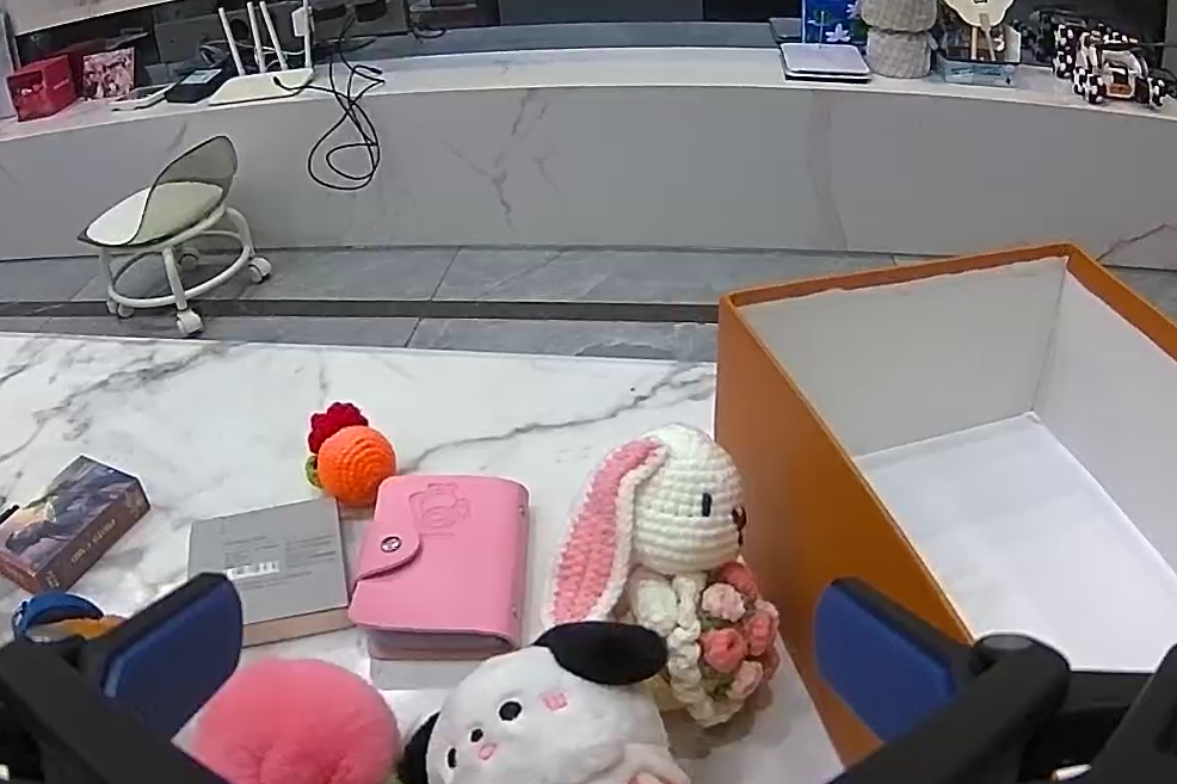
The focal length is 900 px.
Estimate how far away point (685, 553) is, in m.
0.323
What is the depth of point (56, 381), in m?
0.623
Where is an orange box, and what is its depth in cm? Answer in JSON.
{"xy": [996, 437], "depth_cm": 47.0}
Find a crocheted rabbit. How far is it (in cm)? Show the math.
Pixel: (651, 550)
Opposite edges: (585, 495), (776, 635)
Apparent size = √((776 - 585)² + (635 - 495)²) = 237 px
True size ≈ 9.2 cm
Distance = focal length · true size / apparent size = 900 · 9.2 / 237 = 34.9 cm
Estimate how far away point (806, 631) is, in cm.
35.1
